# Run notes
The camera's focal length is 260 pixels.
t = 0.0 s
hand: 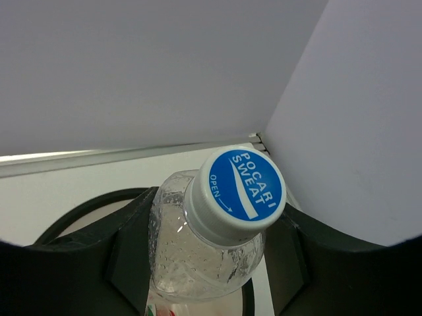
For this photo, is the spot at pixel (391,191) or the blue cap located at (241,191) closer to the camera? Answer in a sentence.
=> Comparing how far the spot at pixel (391,191) and the blue cap located at (241,191) are from the camera, the nearer is the blue cap located at (241,191).
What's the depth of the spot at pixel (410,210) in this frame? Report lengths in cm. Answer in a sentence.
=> Measured from the camera, the spot at pixel (410,210) is 41.1 cm away.
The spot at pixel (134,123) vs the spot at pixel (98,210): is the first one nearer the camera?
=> Nope
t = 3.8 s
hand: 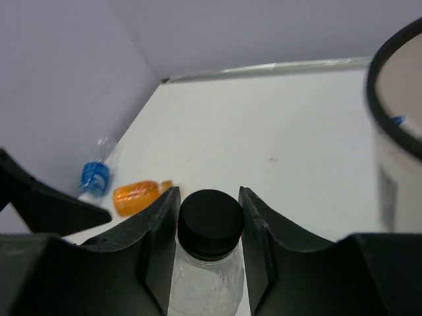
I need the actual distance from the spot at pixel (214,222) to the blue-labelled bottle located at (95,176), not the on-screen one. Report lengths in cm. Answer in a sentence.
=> The distance separating the spot at pixel (214,222) and the blue-labelled bottle located at (95,176) is roughly 57.1 cm.
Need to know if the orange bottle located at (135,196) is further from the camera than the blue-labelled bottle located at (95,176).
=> Nope
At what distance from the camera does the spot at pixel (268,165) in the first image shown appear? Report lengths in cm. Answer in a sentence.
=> The distance between the lens and the spot at pixel (268,165) in the first image shown is 9.2 cm.
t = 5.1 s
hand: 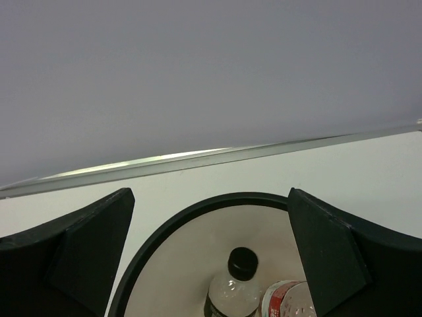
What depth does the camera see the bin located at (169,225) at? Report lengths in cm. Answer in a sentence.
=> The bin located at (169,225) appears at a camera distance of 22.5 cm.
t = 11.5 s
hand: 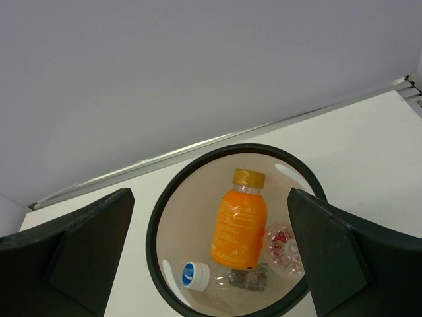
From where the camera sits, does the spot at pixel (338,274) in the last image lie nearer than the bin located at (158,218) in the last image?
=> Yep
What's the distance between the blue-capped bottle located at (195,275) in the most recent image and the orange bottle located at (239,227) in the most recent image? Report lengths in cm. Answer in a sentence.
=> From the blue-capped bottle located at (195,275) in the most recent image to the orange bottle located at (239,227) in the most recent image it is 7.3 cm.
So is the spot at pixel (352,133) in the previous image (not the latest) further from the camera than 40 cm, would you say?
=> Yep
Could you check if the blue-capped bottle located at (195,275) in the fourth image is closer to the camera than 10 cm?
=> Nope
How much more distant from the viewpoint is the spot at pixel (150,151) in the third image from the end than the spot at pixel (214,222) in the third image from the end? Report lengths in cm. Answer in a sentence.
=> Relative to the spot at pixel (214,222) in the third image from the end, the spot at pixel (150,151) in the third image from the end is further back by 55.3 cm.
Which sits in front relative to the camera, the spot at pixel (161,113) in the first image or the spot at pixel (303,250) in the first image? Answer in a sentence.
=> From the camera's viewpoint, the closer of the spot at pixel (161,113) in the first image and the spot at pixel (303,250) in the first image is the spot at pixel (303,250) in the first image.
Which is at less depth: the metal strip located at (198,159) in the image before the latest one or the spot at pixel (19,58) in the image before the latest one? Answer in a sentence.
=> Measured from the camera, the closer of the metal strip located at (198,159) in the image before the latest one and the spot at pixel (19,58) in the image before the latest one is the spot at pixel (19,58) in the image before the latest one.
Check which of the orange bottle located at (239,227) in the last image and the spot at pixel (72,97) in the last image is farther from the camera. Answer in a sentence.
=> Ranking the orange bottle located at (239,227) in the last image and the spot at pixel (72,97) in the last image by depth, the farther comes out as the spot at pixel (72,97) in the last image.
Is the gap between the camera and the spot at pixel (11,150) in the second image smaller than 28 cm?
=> Nope
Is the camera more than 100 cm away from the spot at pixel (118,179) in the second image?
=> Nope
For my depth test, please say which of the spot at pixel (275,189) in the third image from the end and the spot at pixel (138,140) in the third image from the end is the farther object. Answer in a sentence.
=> Depth comparison of the spot at pixel (275,189) in the third image from the end and the spot at pixel (138,140) in the third image from the end: the farther is the spot at pixel (138,140) in the third image from the end.
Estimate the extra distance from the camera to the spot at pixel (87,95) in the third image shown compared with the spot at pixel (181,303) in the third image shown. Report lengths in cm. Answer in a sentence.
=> The range offset of the spot at pixel (87,95) in the third image shown beyond the spot at pixel (181,303) in the third image shown is 23.9 cm.
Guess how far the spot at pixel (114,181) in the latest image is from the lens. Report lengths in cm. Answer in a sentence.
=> The photo places the spot at pixel (114,181) in the latest image at a depth of 76.2 cm.
